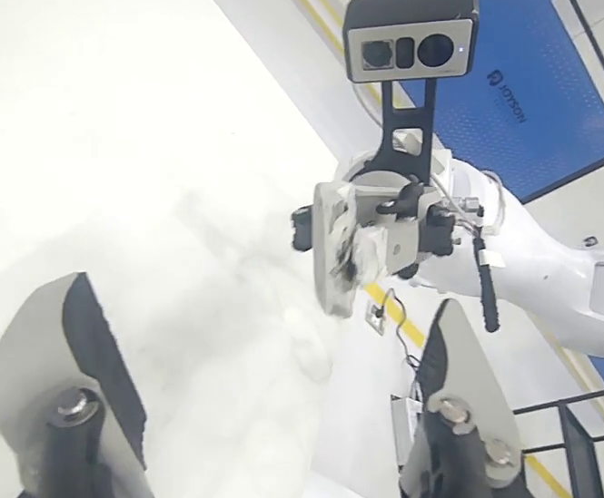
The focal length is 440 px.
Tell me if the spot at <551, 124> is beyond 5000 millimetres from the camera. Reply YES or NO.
NO.
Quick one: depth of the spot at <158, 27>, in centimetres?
47.7 centimetres or so.
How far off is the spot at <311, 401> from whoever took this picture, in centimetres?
That's 40.6 centimetres.
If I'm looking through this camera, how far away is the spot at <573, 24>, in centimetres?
Maybe 258.2 centimetres.
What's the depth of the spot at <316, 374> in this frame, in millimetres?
Roughly 431 millimetres from the viewpoint.
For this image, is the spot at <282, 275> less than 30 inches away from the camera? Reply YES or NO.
YES.
